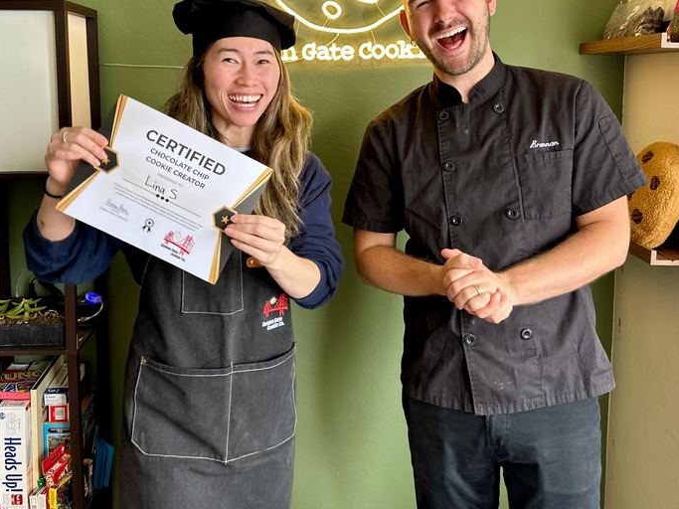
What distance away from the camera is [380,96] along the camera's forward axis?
2233 millimetres

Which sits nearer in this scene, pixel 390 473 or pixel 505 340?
pixel 505 340

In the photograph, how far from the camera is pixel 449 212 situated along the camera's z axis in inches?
66.8

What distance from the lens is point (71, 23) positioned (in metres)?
1.92

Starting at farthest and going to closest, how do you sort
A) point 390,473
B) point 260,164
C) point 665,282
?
point 390,473
point 665,282
point 260,164

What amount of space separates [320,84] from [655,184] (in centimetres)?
105

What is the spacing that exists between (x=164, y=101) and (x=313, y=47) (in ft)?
1.65

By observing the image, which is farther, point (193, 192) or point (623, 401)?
point (623, 401)

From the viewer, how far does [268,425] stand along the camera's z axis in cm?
169

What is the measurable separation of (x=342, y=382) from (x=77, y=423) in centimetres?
86

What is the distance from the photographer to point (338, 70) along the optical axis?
2.21 meters

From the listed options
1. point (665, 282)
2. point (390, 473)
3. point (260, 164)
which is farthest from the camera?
point (390, 473)

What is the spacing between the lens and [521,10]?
2174mm

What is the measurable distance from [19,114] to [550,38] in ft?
5.24

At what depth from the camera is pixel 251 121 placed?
1.61 metres

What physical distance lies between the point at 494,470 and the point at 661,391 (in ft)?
2.11

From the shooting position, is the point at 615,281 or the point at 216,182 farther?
the point at 615,281

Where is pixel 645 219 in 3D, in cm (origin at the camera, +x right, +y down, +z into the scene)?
(85, -10, 191)

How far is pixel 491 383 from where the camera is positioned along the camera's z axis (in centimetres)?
164

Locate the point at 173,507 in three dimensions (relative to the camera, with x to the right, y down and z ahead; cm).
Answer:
(-38, 58, 160)

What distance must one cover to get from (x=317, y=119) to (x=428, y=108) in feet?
1.78

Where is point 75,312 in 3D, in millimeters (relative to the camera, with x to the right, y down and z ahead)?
(-734, 161, 1925)

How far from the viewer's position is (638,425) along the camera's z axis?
85.9 inches
